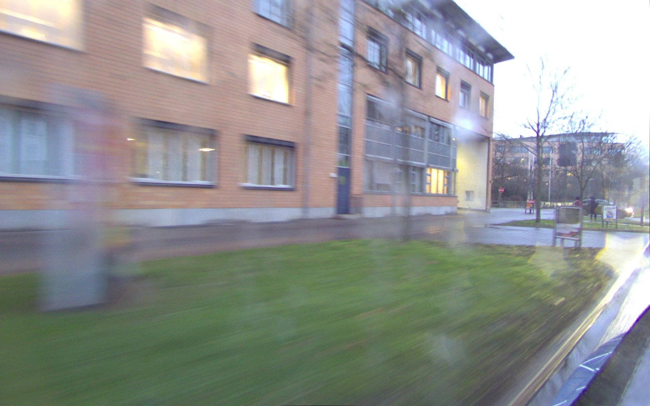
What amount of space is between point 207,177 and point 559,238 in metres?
11.7

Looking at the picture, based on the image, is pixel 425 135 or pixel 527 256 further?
pixel 425 135

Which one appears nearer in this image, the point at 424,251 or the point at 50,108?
the point at 424,251

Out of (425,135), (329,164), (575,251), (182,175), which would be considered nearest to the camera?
(575,251)

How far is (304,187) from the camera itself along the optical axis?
49.8 ft

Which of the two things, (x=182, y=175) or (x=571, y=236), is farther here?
(x=182, y=175)

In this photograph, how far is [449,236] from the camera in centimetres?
1141

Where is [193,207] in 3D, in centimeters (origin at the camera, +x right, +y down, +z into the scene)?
(-446, 27, 1176)

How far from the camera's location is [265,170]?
1423 cm

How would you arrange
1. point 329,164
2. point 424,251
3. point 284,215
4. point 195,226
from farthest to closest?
point 329,164 → point 284,215 → point 195,226 → point 424,251

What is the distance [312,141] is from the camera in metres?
15.5

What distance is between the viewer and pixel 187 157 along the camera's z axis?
12.2m

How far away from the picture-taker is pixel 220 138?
488 inches

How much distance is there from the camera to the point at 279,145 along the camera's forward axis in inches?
575

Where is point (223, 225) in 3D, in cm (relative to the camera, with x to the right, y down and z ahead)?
(-337, 88, 1166)

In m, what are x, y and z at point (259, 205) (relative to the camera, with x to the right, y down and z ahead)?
(-2.46, 0.26, 13.62)

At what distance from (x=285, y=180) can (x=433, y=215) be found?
33.6 feet

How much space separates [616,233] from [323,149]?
1367cm

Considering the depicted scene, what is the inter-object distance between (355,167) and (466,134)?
1705cm

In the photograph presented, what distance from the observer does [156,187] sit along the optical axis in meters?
10.9

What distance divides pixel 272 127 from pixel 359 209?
6275 millimetres

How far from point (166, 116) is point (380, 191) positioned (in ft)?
39.0

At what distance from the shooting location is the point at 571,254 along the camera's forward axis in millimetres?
8446
